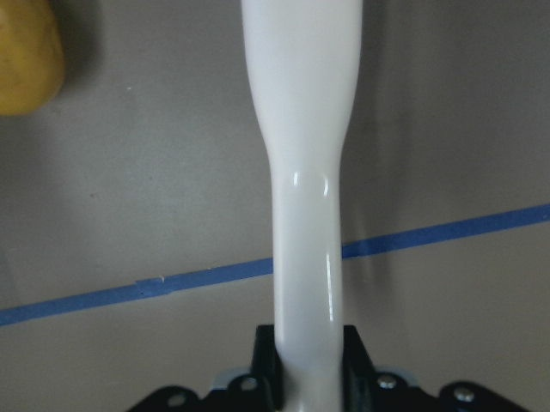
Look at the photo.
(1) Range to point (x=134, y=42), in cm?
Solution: It's 18.2 cm away.
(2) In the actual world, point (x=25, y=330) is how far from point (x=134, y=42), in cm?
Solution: 18.2 cm
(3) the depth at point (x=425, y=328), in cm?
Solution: The depth is 23.3 cm.
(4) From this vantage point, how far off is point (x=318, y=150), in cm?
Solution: The depth is 11.4 cm.
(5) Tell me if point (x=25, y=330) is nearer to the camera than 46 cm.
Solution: Yes.
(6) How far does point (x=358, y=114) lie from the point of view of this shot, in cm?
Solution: I'd say 19.2 cm.
